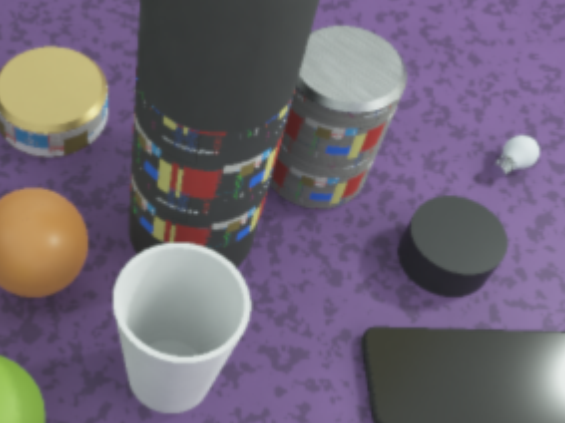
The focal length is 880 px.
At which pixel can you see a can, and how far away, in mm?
[338,116], 560 mm

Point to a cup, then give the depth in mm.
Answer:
(178, 322), 544 mm

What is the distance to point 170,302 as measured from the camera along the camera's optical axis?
52.8 centimetres

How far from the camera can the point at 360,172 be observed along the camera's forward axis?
2.031 feet

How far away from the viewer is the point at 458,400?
22.33 inches

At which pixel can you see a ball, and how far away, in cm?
[32, 242], 51.2 cm

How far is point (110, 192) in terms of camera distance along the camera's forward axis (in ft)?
2.040

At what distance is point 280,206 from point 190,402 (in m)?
0.174

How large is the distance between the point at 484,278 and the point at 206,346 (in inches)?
7.46

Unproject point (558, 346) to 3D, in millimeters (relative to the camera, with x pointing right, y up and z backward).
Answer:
(169, -86, -603)

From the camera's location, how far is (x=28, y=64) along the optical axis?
0.633 m

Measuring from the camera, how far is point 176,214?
52.9cm

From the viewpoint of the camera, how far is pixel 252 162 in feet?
1.641

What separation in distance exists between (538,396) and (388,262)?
0.407 ft

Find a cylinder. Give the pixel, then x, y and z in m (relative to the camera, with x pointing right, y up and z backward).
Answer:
(452, 246), at (0.106, -0.024, -0.606)

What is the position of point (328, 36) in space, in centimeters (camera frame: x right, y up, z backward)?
(2.6, 11.1, -58.6)

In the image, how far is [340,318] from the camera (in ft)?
1.954
